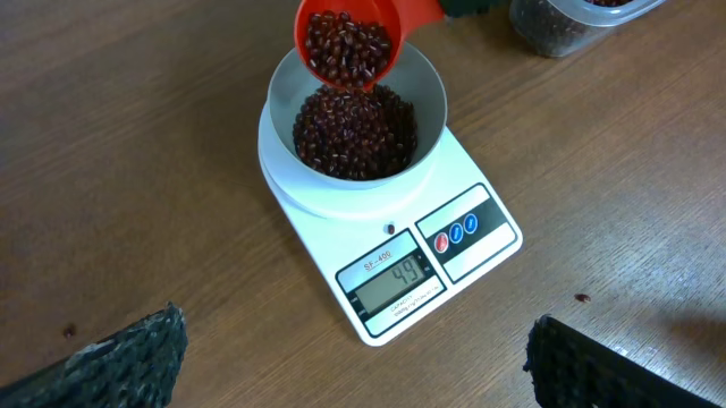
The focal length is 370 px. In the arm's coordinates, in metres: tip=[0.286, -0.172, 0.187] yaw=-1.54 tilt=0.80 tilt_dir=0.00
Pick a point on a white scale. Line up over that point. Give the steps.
White scale: pixel (394, 273)
Where the gripper would land: (353, 335)
Gap right in the picture ≈ 0.030 m
Gap up in the picture ≈ 0.044 m
Picture right, in the arm's axes = (cos(yaw), sin(yaw)) = (cos(-1.54), sin(-1.54)) = (0.031, -1.000)
Picture up, in the arm's axes = (-sin(yaw), cos(yaw)) = (1.000, 0.031)
Move = gap right · picture right + gap up · picture up = 0.030 · (0.031, -1.000) + 0.044 · (1.000, 0.031) = (0.045, -0.029) m
New position = tip + move = (0.286, -0.172) + (0.045, -0.029) = (0.331, -0.201) m
Length of the move = √(0.045² + (-0.029)²) = 0.054 m
Lined up before moving (within 0.02 m)? 0.054 ≥ 0.02, so no
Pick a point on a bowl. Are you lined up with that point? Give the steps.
Bowl: pixel (412, 78)
Where the gripper would land: (353, 335)
Gap right in the picture ≈ 0.041 m
Gap up in the picture ≈ 0.180 m
Picture right, in the arm's axes = (cos(yaw), sin(yaw)) = (cos(-1.54), sin(-1.54)) = (0.031, -1.000)
Picture up, in the arm's axes = (-sin(yaw), cos(yaw)) = (1.000, 0.031)
Move = gap right · picture right + gap up · picture up = 0.041 · (0.031, -1.000) + 0.180 · (1.000, 0.031) = (0.181, -0.035) m
New position = tip + move = (0.286, -0.172) + (0.181, -0.035) = (0.467, -0.207) m
Length of the move = √(0.181² + (-0.035)²) = 0.184 m
Lined up (within 0.02 m)? 0.184 ≥ 0.02, so no
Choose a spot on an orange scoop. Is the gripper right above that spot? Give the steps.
Orange scoop: pixel (402, 20)
Where the gripper would land: (353, 335)
Gap right in the picture ≈ 0.023 m
Gap up in the picture ≈ 0.155 m
Picture right, in the arm's axes = (cos(yaw), sin(yaw)) = (cos(-1.54), sin(-1.54)) = (0.031, -1.000)
Picture up, in the arm's axes = (-sin(yaw), cos(yaw)) = (1.000, 0.031)
Move = gap right · picture right + gap up · picture up = 0.023 · (0.031, -1.000) + 0.155 · (1.000, 0.031) = (0.156, -0.018) m
New position = tip + move = (0.286, -0.172) + (0.156, -0.018) = (0.442, -0.190) m
Length of the move = √(0.156² + (-0.018)²) = 0.157 m
Lined up (within 0.02 m)? 0.157 ≥ 0.02, so no
